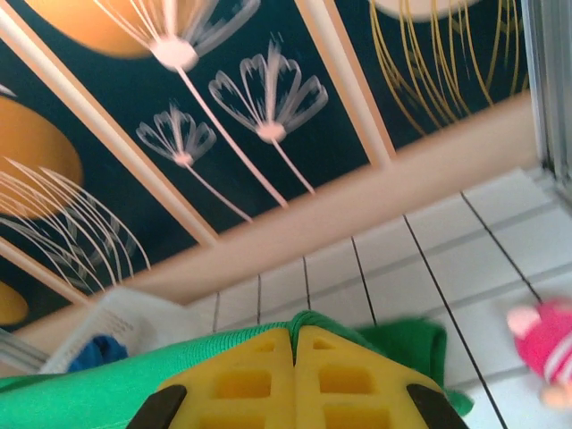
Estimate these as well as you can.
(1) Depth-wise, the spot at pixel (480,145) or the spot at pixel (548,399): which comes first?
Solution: spot at pixel (548,399)
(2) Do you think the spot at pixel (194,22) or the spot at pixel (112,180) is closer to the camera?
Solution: spot at pixel (194,22)
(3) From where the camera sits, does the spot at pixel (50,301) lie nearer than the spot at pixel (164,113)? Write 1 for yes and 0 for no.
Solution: 0
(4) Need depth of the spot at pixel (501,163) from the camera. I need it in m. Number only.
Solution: 0.586
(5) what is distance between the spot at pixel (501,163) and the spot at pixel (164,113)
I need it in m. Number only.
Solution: 0.548
